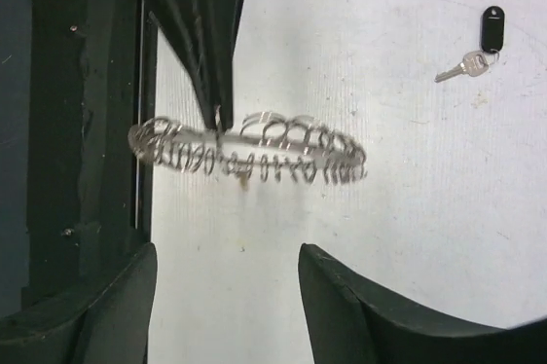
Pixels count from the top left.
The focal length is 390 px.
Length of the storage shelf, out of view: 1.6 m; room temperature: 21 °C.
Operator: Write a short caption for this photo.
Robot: Gripper above a coiled wire ring
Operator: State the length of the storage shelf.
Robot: The storage shelf is 1.6 m long.
Operator: sideways offset the black tag seen at (491, 29) vs gripper
Robot: 10.5 in right.
Operator: With 7.5 in more along my pointing direction, would I still be short of the black tag seen at (491, 29)? (Y/N)
Robot: Y.
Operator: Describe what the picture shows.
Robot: A blurry ring of looped wire is near a dark pointed tool above a pale, scuffed surface, with a key on a black tag at the upper right and dark gripper fingers at the bottom.
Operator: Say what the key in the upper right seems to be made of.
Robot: It seems to be made of silvery metal.
